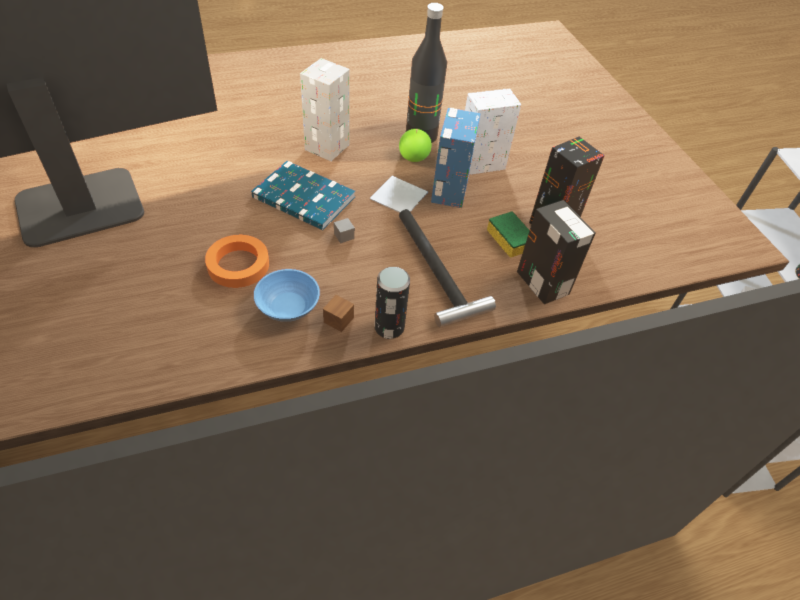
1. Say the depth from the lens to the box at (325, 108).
~1.28 metres.
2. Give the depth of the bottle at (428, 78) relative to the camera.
~1.31 metres.
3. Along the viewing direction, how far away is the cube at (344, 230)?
~1.20 metres.
